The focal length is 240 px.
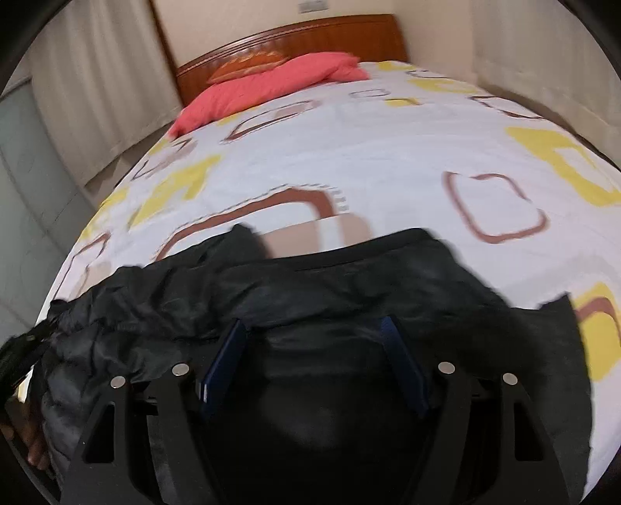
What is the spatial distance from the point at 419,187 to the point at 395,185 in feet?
0.089

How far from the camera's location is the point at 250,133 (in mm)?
494

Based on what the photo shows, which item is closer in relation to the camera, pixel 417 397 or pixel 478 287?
pixel 417 397

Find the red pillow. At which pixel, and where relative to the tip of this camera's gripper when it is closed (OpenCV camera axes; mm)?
(268, 89), offset (-183, -706, 618)

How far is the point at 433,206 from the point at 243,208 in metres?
0.215

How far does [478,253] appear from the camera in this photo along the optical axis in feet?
0.541

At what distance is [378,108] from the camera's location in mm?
432

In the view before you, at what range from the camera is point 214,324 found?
0.149 meters

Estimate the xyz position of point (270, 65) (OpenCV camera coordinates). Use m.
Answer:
(-0.189, -0.838, 0.759)

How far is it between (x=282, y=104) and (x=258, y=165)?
17.90 inches

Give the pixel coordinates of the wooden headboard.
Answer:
(330, 35)

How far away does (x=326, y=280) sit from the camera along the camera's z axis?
147 millimetres

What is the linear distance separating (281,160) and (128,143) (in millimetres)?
1581

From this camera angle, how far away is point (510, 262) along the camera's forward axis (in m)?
0.151

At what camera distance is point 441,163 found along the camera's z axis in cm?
25.2

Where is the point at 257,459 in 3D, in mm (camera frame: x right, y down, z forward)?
(-29, 101, 89)

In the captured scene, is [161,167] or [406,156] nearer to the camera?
[406,156]

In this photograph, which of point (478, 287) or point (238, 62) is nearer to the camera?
point (478, 287)

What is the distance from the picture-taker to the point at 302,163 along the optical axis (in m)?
0.316
